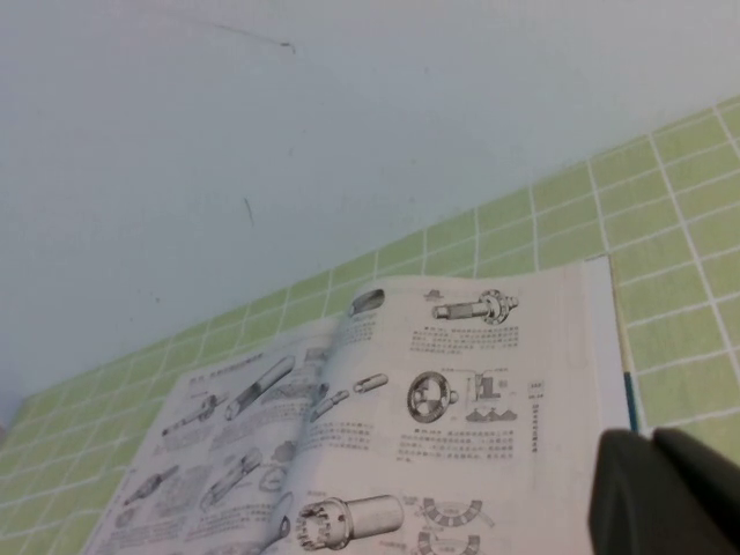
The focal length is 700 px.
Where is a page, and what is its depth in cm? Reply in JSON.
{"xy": [451, 434], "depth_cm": 37.7}
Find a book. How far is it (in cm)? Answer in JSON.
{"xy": [430, 421], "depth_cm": 38.7}
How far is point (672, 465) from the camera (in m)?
0.101
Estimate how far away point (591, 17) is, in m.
0.481
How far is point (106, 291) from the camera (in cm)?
65.1
